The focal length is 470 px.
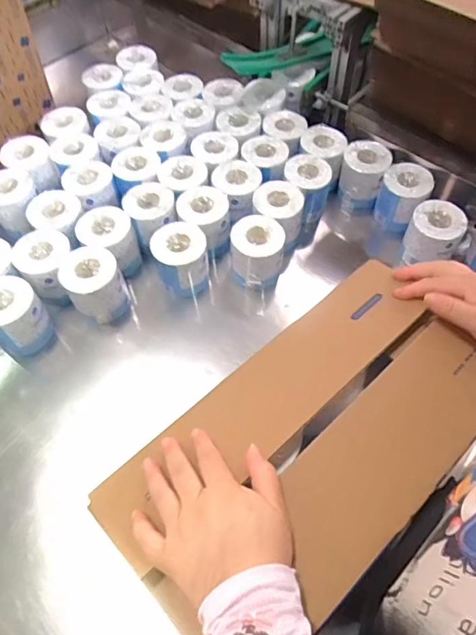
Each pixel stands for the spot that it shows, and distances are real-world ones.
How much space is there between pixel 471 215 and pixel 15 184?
941 millimetres

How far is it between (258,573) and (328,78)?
3.647 ft

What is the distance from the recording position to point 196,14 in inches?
48.92

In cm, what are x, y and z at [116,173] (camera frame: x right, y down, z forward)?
(-25.0, -29.7, 97.8)

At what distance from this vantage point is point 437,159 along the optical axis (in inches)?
39.29

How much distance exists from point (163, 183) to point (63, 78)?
0.845m

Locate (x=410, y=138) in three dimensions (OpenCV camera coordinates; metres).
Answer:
(0.379, -0.393, 1.013)

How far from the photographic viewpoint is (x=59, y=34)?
4.606 ft

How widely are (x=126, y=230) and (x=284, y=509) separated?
25.77 inches

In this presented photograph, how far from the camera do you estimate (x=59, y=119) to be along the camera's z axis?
41.94 inches

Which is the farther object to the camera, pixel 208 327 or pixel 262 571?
pixel 208 327

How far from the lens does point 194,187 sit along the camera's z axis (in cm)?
95.1

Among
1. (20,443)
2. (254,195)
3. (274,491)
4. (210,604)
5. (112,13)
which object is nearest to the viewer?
(210,604)

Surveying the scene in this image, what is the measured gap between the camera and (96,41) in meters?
1.450

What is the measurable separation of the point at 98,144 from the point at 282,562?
3.105 ft

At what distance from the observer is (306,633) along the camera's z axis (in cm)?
31.9

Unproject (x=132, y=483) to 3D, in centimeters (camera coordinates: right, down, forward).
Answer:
(-9.3, 14.7, 42.8)

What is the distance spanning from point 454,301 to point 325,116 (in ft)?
2.787

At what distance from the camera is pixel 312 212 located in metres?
1.039

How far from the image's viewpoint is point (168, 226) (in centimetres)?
89.0

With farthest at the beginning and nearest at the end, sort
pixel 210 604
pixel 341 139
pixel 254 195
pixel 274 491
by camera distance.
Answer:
pixel 341 139, pixel 254 195, pixel 274 491, pixel 210 604

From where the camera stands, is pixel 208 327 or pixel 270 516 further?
pixel 208 327

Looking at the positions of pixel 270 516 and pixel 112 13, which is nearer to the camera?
pixel 270 516
